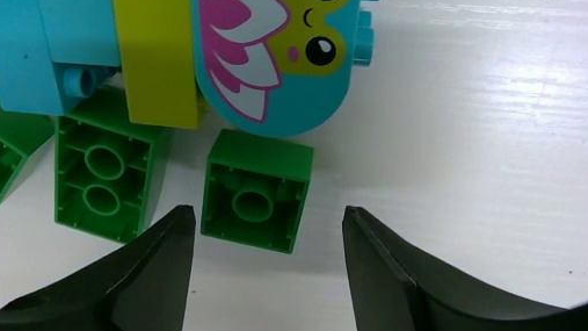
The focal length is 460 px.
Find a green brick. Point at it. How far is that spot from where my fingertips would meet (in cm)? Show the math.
Where the fingertips would meet: at (267, 216), depth: about 14.9 cm
Green brick: at (111, 160), depth: about 14.9 cm
Ahead = object depth - fingertip depth = 14.9 - 14.9 = 0.0 cm
Right of the fingertips: about -5.1 cm
Down from the fingertips: about -1.8 cm
Total distance = sqrt(ahead^2 + right^2 + down^2) = sqrt(0.0^2 + (-5.1)^2 + (-1.8)^2) = 5.4 cm
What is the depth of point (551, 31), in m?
0.125
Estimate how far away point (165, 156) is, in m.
0.157
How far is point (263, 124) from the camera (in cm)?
11.7
